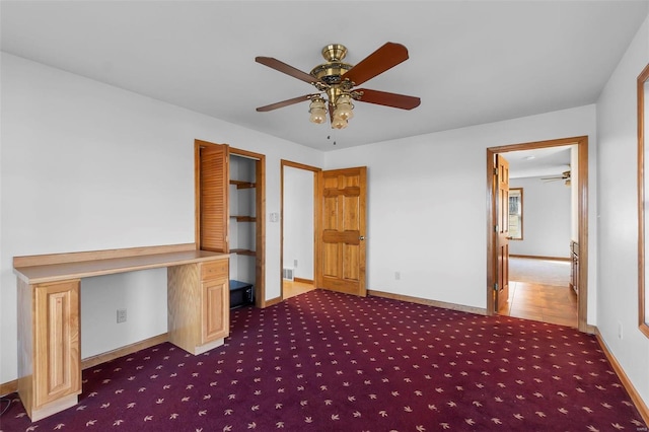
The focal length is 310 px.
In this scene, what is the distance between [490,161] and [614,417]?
282cm

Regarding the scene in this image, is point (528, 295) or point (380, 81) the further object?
point (528, 295)

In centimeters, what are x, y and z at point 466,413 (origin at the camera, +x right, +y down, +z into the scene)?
(92, 128, 201)

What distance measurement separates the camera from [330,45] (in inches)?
83.5

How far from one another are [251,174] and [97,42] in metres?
2.85

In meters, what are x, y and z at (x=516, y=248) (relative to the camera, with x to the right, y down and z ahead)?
(6.08, 1.04, 9.81)

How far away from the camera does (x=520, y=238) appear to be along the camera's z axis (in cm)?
973

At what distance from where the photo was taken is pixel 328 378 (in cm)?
242

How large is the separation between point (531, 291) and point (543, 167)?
3.59 m

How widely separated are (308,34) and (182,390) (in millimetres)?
2647

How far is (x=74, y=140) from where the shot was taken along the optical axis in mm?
2590

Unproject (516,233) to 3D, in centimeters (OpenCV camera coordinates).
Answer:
(609, 56, 984)

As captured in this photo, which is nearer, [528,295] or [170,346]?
[170,346]

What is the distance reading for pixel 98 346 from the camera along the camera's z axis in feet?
8.93

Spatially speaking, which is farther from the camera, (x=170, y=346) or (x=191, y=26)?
(x=170, y=346)

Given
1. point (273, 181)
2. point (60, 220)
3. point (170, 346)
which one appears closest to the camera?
point (60, 220)

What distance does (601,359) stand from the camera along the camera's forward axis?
2.75m

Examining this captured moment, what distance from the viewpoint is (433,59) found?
2.35m

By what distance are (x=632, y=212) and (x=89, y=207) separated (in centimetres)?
420

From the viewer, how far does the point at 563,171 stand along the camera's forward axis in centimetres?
767

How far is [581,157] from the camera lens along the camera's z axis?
11.2 feet

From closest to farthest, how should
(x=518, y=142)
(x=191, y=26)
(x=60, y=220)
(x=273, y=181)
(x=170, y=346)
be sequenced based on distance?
(x=191, y=26) < (x=60, y=220) < (x=170, y=346) < (x=518, y=142) < (x=273, y=181)

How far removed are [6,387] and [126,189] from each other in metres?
1.69
